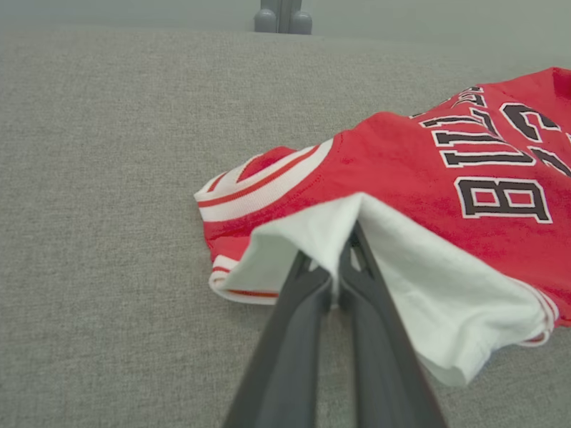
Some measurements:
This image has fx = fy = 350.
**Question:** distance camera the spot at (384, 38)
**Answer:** 71.4 centimetres

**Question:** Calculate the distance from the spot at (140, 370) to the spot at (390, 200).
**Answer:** 15.1 centimetres

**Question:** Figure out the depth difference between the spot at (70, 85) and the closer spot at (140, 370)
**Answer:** 10.3 centimetres

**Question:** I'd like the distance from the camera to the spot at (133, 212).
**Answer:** 21.4 centimetres

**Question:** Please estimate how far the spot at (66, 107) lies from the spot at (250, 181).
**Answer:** 15.8 centimetres

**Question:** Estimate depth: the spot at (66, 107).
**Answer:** 25.9 centimetres

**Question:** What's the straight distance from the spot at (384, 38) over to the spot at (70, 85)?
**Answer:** 63.9 centimetres

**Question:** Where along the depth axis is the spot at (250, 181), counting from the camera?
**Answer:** 20.0 centimetres

